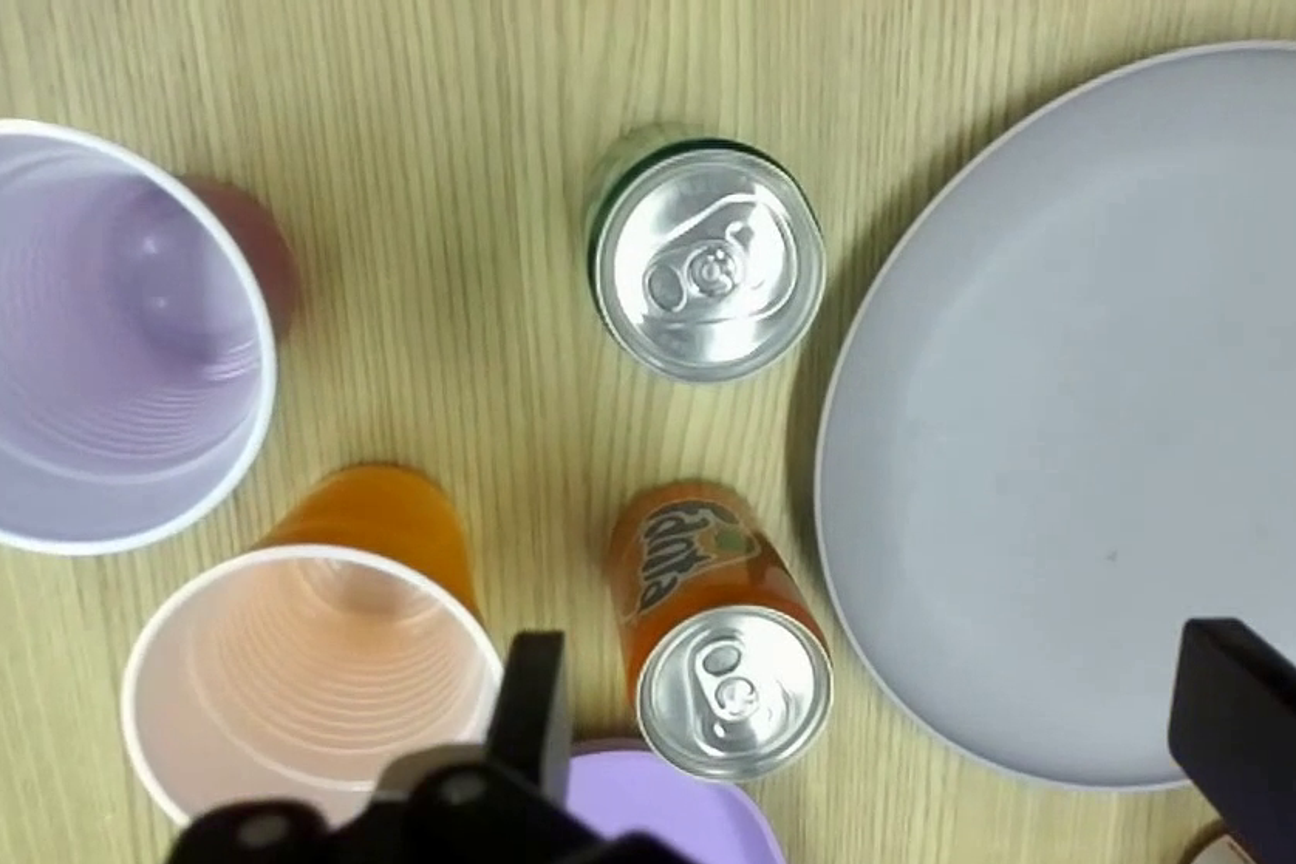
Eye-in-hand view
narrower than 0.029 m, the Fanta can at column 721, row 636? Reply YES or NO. NO
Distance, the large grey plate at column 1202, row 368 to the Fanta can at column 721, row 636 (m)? 0.215 m
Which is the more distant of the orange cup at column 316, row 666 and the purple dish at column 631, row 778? the purple dish
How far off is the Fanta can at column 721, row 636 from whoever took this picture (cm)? 29.1 cm
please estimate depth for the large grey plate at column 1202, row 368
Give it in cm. 39.0 cm
